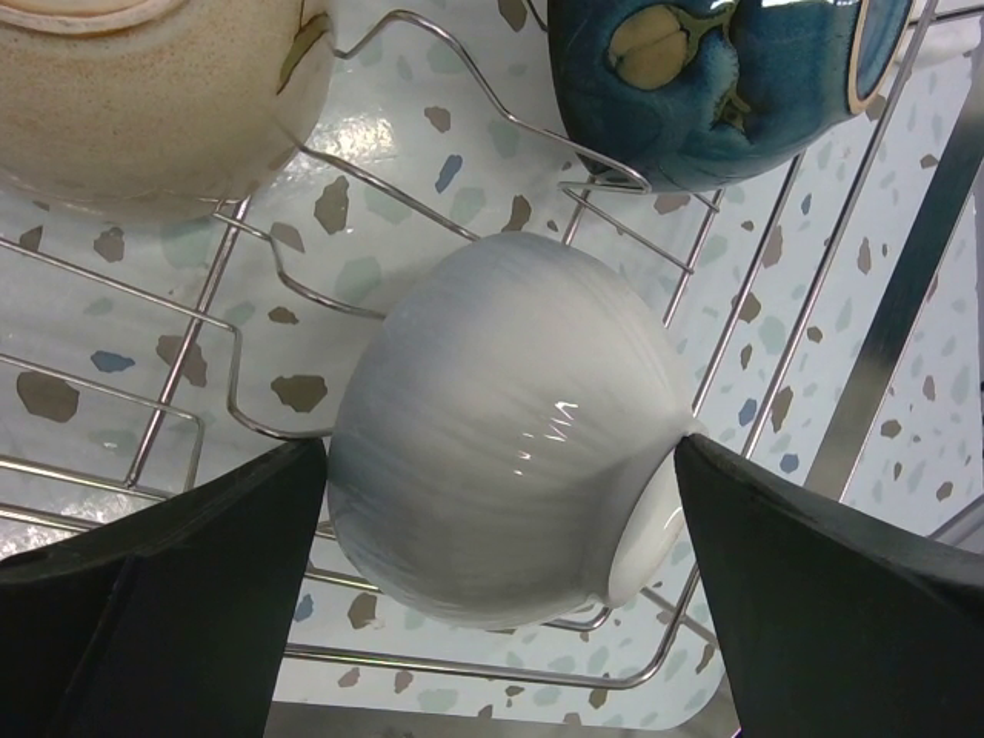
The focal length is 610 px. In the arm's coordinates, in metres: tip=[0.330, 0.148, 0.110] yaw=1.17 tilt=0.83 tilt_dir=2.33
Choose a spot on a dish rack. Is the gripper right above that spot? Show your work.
Dish rack: pixel (94, 483)
Spot straight below the gripper: (498, 451)
Gap right in the picture ≈ -0.105 m
Gap up in the picture ≈ -0.023 m
Picture right, in the arm's axes = (cos(yaw), sin(yaw)) = (cos(1.17), sin(1.17)) = (0.390, 0.921)
Picture up, in the arm's axes = (-sin(yaw), cos(yaw)) = (-0.921, 0.390)
Move = gap right × picture right + gap up × picture up = -0.105 × (0.390, 0.921) + (-0.023) × (-0.921, 0.390) = (-0.020, -0.106) m
Target = tip + move = (0.330, 0.148) + (-0.020, -0.106) = (0.310, 0.042) m
Length of the move = √((-0.020)² + (-0.106)²) = 0.108 m
Lined up (within 0.02 m)? 0.108 ≥ 0.02, so no
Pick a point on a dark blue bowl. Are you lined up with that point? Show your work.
Dark blue bowl: pixel (701, 93)
Spot straight below the gripper: (498, 451)
Gap right in the picture ≈ 0.054 m
Gap up in the picture ≈ 0.089 m
Picture right, in the arm's axes = (cos(yaw), sin(yaw)) = (cos(1.17), sin(1.17)) = (0.390, 0.921)
Picture up, in the arm's axes = (-sin(yaw), cos(yaw)) = (-0.921, 0.390)
Move = gap right × picture right + gap up × picture up = 0.054 × (0.390, 0.921) + 0.089 × (-0.921, 0.390) = (-0.061, 0.084) m
Target = tip + move = (0.330, 0.148) + (-0.061, 0.084) = (0.269, 0.232) m
Length of the move = √((-0.061)² + 0.084²) = 0.104 m
Lined up (within 0.02 m)? 0.104 ≥ 0.02, so no
